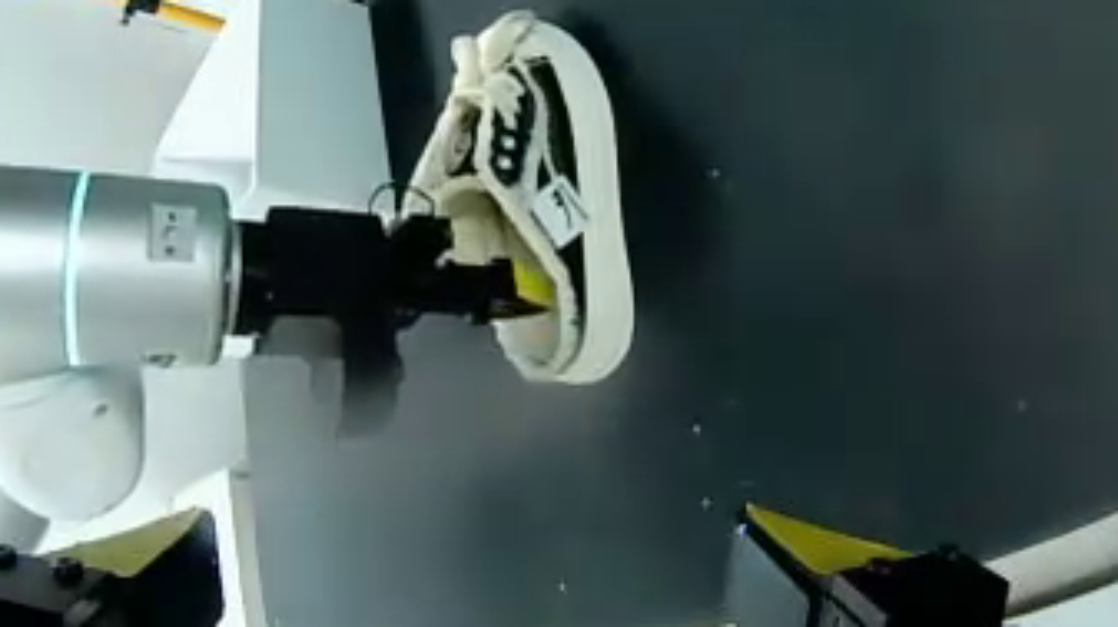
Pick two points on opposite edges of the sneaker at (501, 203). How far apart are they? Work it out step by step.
True span: about 13.3 cm
Endpoints: (406, 214), (617, 190)
Span in the image = sqrt((617 - 406)^2 + (214 - 190)^2) = 212 px
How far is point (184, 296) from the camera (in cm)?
30.3
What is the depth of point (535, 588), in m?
0.441
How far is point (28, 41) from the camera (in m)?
1.661
